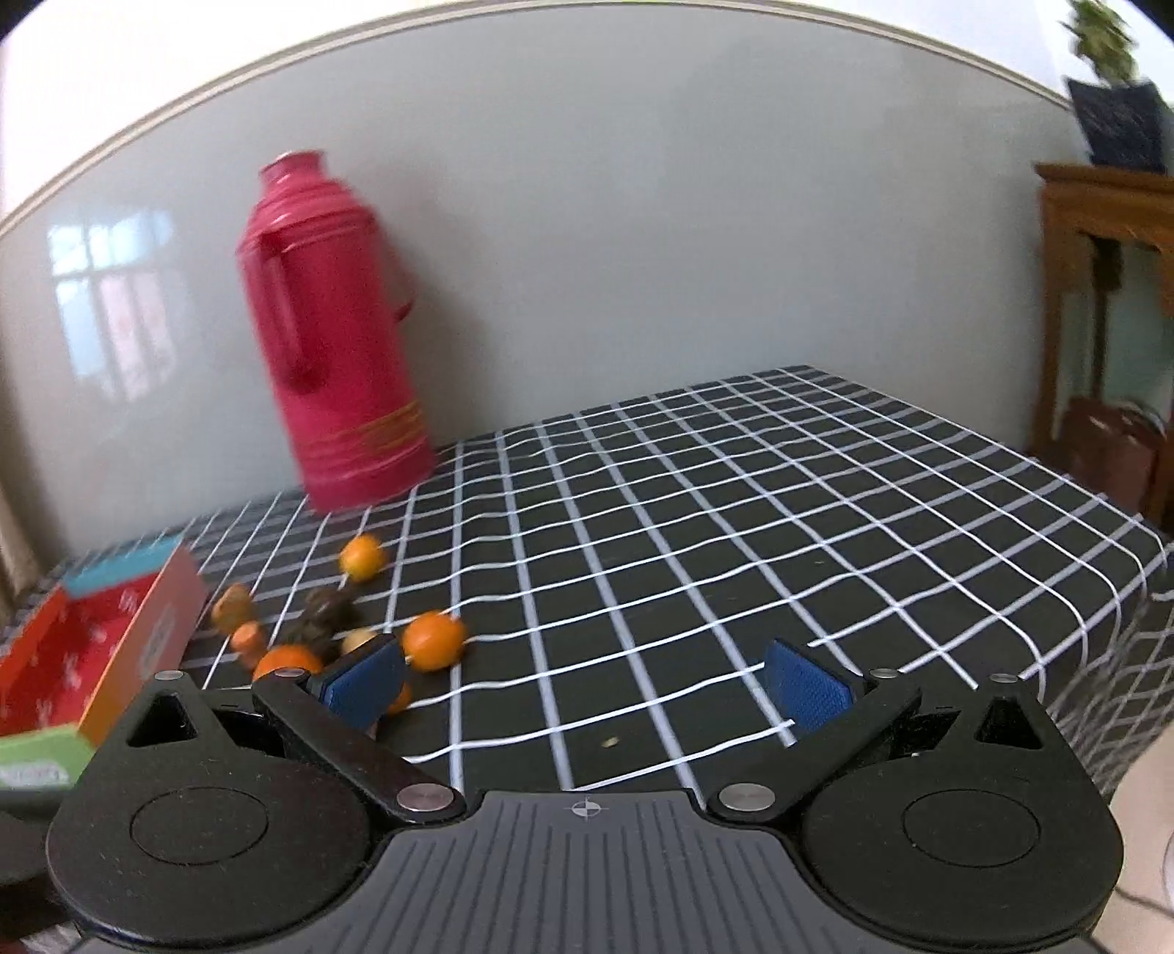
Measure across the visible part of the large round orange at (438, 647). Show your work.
Actual size ≈ 3.1 cm
Endpoints: (422, 613), (448, 666)
Apparent size = sqrt((448 - 422)^2 + (666 - 613)^2) = 59 px
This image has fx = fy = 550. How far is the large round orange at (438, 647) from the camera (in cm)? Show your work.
Depth = focal length * actual size / apparent size = 550 * 3.1 / 59 = 28.9 cm
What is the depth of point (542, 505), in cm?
44.4
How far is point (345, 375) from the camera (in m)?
0.458
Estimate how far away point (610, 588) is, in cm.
32.7
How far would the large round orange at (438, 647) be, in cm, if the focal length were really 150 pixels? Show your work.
Depth = focal length * actual size / apparent size = 150 * 3.1 / 59 = 7.9 cm
